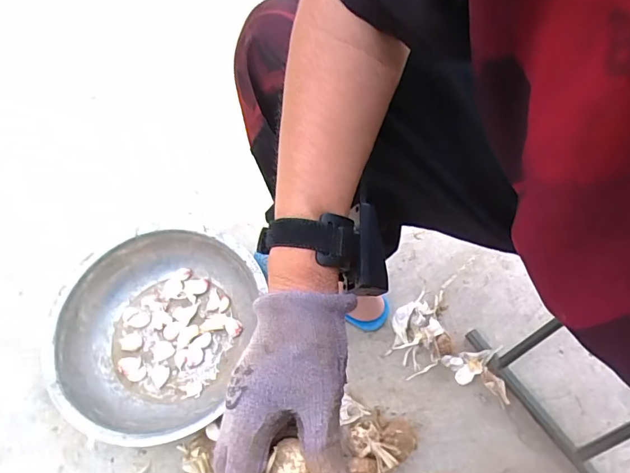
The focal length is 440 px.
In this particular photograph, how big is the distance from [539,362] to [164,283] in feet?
2.191

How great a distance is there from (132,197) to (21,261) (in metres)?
0.246

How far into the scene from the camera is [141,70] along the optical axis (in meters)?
0.619

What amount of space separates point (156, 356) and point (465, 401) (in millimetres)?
519

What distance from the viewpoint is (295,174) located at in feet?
0.964

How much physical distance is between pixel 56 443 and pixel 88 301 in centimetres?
23.0

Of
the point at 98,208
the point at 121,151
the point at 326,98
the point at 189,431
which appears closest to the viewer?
the point at 326,98

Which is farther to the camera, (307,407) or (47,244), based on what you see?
(47,244)

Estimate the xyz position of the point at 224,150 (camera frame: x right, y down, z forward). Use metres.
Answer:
(-0.180, -0.171, 0.875)

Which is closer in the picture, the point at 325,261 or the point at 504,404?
the point at 325,261

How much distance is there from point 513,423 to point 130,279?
0.686m

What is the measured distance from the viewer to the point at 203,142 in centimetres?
85.9

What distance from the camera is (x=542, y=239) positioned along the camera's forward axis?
10.25 inches

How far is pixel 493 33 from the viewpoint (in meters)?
0.235

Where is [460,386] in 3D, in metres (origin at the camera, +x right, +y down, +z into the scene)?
(0.232, 0.241, 0.710)

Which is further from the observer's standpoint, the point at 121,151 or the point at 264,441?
the point at 121,151

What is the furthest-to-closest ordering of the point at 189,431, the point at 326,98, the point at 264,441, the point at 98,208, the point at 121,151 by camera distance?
1. the point at 98,208
2. the point at 121,151
3. the point at 189,431
4. the point at 326,98
5. the point at 264,441

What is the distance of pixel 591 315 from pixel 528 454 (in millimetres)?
492

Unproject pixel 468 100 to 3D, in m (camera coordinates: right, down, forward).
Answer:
(0.118, -0.105, 0.342)

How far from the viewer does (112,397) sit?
0.707 m

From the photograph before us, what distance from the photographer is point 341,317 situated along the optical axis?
0.289 metres

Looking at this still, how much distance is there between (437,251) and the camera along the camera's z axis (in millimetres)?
832

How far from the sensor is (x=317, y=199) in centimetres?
29.3
